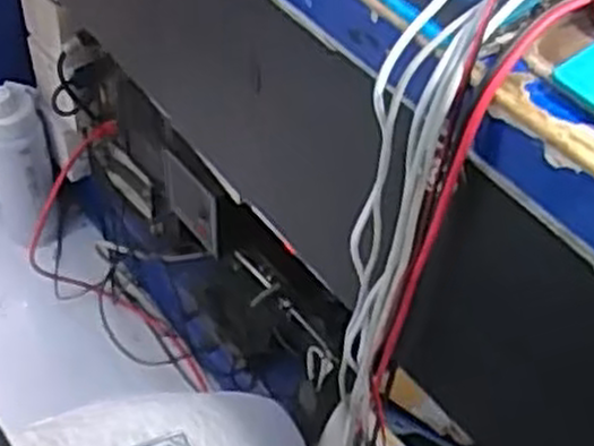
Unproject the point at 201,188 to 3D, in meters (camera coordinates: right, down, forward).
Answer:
(-0.099, -0.036, 0.908)

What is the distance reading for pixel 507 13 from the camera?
1.219 feet

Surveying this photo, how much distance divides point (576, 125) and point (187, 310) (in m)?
0.807

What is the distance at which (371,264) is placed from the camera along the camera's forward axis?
462 mm

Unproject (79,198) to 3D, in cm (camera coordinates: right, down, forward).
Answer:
(-30.5, -3.4, 121.9)

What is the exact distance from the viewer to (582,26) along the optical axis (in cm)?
37.0

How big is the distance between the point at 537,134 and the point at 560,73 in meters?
0.029

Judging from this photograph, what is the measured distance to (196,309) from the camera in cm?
108.3

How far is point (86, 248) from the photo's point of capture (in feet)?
4.043

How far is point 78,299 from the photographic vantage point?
1185 millimetres

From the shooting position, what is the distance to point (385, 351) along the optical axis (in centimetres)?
49.6

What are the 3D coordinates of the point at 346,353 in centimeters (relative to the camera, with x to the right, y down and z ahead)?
(2.9, 7.8, 53.9)

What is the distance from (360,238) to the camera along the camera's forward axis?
457 millimetres

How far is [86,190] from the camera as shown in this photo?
1207 millimetres
